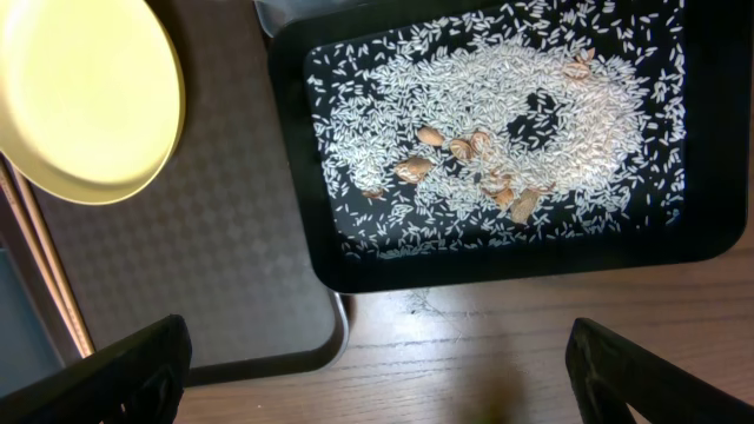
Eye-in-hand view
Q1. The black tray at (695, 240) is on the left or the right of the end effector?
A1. The answer is right.

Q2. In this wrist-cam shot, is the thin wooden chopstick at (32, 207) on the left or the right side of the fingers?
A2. The answer is left.

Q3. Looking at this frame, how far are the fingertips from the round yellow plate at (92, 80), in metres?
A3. Estimated at 0.343 metres.

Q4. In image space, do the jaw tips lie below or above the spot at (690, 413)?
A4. The jaw tips appear above the spot at (690, 413) in the image.

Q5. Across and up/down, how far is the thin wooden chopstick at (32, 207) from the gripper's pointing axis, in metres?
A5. Move 0.315 metres to the left and 0.071 metres down.

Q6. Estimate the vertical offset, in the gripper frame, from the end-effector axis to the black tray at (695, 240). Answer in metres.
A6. For the arm to point straight at the black tray at (695, 240), its up/down shift in the gripper's frame is 0.052 metres down.

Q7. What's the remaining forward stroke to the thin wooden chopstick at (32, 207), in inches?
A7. Something like 9.6 inches.

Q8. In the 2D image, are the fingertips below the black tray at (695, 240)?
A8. Yes.

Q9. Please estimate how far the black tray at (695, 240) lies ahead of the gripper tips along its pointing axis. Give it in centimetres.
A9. Looks like 15.1 centimetres.

